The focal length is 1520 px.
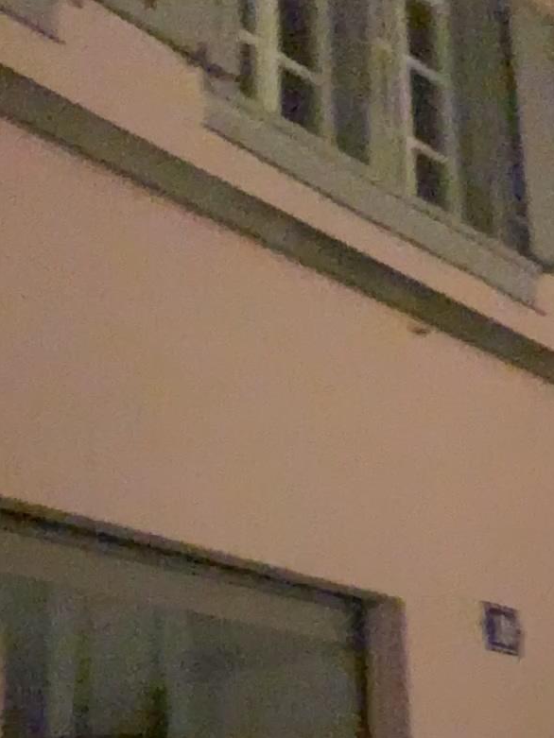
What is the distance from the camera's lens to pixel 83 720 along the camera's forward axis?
475 cm

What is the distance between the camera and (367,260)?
490 centimetres

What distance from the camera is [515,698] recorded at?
4879mm

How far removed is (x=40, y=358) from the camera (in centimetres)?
373

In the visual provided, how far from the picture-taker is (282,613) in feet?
14.5

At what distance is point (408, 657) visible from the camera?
15.0 ft

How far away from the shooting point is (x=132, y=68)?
427cm

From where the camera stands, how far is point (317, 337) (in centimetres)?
461

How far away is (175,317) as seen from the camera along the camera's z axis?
13.6 feet
